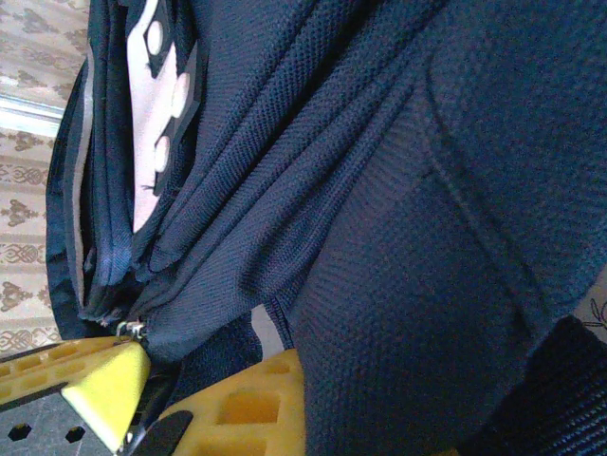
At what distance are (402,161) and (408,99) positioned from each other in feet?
0.037

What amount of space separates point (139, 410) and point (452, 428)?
14.4cm

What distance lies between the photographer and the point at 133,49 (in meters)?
0.177

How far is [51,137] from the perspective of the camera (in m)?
0.693

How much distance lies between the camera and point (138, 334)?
162 millimetres

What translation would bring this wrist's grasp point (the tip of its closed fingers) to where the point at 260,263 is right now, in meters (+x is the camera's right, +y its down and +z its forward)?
(-0.013, -0.026, 0.004)

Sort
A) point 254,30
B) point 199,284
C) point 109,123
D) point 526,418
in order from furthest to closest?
point 109,123 > point 199,284 > point 254,30 > point 526,418

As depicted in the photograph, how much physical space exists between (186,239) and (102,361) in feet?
0.249

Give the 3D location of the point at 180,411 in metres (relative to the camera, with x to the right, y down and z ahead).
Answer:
(-0.022, 0.032, 0.063)

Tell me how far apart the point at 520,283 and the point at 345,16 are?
0.057 meters

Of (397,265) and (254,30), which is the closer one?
(397,265)

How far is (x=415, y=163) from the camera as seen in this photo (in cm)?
6.1

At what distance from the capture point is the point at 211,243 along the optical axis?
109 mm

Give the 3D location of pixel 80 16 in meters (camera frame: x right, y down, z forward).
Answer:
(-0.309, -0.287, 0.499)

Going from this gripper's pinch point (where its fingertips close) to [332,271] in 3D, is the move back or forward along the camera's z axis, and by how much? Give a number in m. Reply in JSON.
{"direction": "back", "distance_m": 0.022}

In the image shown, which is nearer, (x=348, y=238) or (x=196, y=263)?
(x=348, y=238)

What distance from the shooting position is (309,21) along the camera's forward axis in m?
0.074

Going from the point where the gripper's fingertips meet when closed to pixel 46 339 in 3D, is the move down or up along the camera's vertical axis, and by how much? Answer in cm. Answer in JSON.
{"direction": "down", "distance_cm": 15.2}

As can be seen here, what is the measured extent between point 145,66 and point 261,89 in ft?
0.342

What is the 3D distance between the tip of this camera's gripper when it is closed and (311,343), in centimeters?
2.9

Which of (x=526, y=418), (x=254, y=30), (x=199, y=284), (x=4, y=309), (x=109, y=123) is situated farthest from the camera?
(x=4, y=309)

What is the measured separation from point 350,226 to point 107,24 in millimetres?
203

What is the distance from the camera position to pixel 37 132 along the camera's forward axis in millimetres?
673

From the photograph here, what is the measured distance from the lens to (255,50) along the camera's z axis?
8.6cm

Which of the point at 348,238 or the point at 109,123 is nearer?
the point at 348,238

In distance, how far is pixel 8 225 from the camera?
61.8 cm

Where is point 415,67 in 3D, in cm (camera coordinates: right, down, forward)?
(1.9, -2.7, 6.3)
